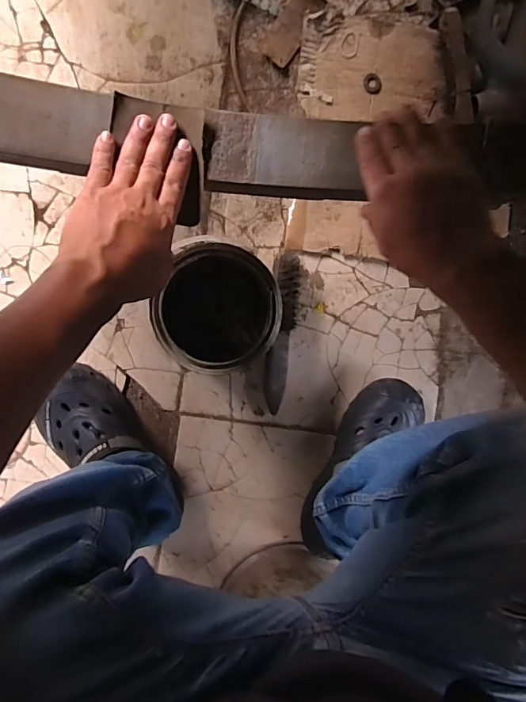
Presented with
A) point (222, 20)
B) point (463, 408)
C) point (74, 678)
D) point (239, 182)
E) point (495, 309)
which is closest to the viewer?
point (74, 678)

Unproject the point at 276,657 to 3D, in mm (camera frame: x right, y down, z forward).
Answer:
(11, 266, 388)

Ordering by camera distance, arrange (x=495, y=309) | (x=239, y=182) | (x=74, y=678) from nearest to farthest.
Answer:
(x=74, y=678) < (x=495, y=309) < (x=239, y=182)

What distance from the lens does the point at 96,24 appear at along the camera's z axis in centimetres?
61.6

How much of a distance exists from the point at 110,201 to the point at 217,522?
50.1 cm

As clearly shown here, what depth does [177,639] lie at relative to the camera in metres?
0.325

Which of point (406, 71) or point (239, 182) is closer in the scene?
point (239, 182)

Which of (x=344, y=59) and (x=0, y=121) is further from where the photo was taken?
(x=344, y=59)

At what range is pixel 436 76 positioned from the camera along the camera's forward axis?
668mm

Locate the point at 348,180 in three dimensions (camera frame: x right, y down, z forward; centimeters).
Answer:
(7.9, -15.8, 41.4)

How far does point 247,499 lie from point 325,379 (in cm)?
21.9

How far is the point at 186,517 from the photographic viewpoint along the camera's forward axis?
2.197ft

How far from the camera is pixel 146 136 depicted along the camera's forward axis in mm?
384

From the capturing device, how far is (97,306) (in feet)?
1.046

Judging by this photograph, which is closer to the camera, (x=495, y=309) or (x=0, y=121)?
(x=495, y=309)

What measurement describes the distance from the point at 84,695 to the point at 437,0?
0.888 meters

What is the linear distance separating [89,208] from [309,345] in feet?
1.332

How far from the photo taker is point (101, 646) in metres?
0.272

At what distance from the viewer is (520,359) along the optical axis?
0.295m

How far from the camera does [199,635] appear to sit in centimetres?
34.5

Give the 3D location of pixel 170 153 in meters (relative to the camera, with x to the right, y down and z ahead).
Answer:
(-0.080, -0.172, 0.389)

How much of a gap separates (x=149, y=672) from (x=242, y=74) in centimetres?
70.1

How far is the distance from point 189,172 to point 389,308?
1.374ft
